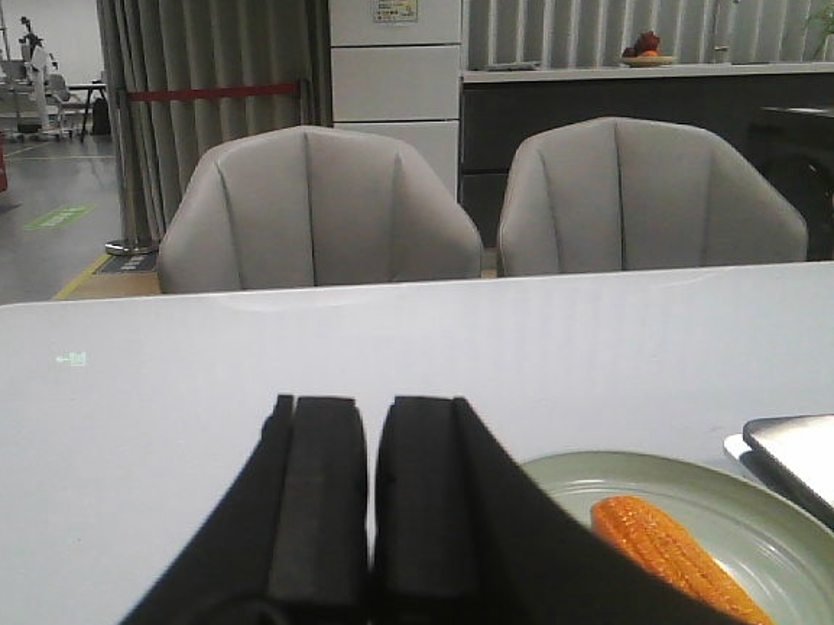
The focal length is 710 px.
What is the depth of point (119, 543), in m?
0.42
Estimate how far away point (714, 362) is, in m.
0.65
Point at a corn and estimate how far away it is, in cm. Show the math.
Position in the image: (629, 524)
Edge pixels: (600, 501), (773, 624)
Size in pixels = sqrt((773 - 600)^2 + (624 - 501)^2) = 212 px
True size ≈ 10.0 cm
Distance = focal length * true size / size in pixels = 710 * 10.0 / 212 = 33.5 cm
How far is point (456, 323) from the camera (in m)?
0.76
